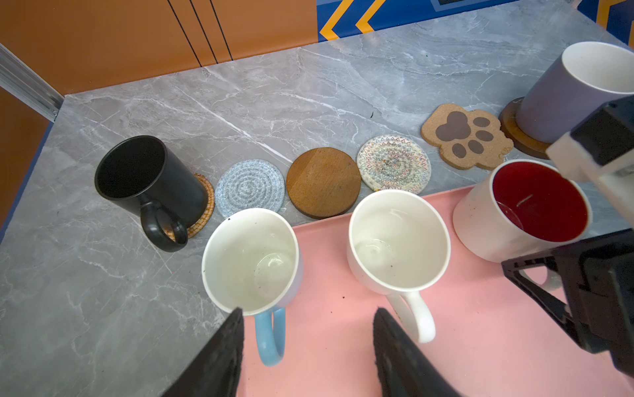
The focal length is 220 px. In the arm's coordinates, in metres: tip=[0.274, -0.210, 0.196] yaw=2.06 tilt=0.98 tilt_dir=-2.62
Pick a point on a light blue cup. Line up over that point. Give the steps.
Light blue cup: at (271, 270)
Going straight down, the gripper lands at: (315, 326)
Offset right in the image ≈ -0.054 m
Offset up in the image ≈ 0.057 m
Image right, in the arm's axes = (cos(yaw), sin(yaw)) = (cos(2.06), sin(2.06)) = (-0.470, 0.883)
Image up, in the arm's axes = (-sin(yaw), cos(yaw)) = (-0.883, -0.470)
Move = offset right × image right + offset up × image up = -0.054 × (-0.470, 0.883) + 0.057 × (-0.883, -0.470) = (-0.025, -0.074) m
Goal = tip + move = (0.274, -0.210) + (-0.025, -0.074) = (0.249, -0.284) m
Distance to move = √((-0.025)² + (-0.074)²) = 0.078 m
Already lined up (within 0.02 m)? 0.078 ≥ 0.02, so no
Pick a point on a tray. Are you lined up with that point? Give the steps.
Tray: at (500, 350)
Going straight down, the gripper lands at: (315, 326)
Offset right in the image ≈ 0.190 m
Offset up in the image ≈ -0.023 m
Image right, in the arm's axes = (cos(yaw), sin(yaw)) = (cos(2.06), sin(2.06)) = (-0.470, 0.883)
Image up, in the arm's axes = (-sin(yaw), cos(yaw)) = (-0.883, -0.470)
Move = offset right × image right + offset up × image up = 0.190 × (-0.470, 0.883) + (-0.023) × (-0.883, -0.470) = (-0.069, 0.179) m
Goal = tip + move = (0.274, -0.210) + (-0.069, 0.179) = (0.205, -0.031) m
Distance to move = √((-0.069)² + 0.179²) = 0.192 m
Lined up (within 0.02 m)? 0.192 ≥ 0.02, so no
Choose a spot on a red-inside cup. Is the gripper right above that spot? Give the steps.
Red-inside cup: at (540, 200)
Going straight down, the gripper lands at: (315, 326)
Offset right in the image ≈ 0.251 m
Offset up in the image ≈ 0.109 m
Image right, in the arm's axes = (cos(yaw), sin(yaw)) = (cos(2.06), sin(2.06)) = (-0.470, 0.883)
Image up, in the arm's axes = (-sin(yaw), cos(yaw)) = (-0.883, -0.470)
Move = offset right × image right + offset up × image up = 0.251 × (-0.470, 0.883) + 0.109 × (-0.883, -0.470) = (-0.214, 0.170) m
Goal = tip + move = (0.274, -0.210) + (-0.214, 0.170) = (0.060, -0.040) m
Distance to move = √((-0.214)² + 0.170²) = 0.273 m
Lined up (within 0.02 m)? 0.273 ≥ 0.02, so no
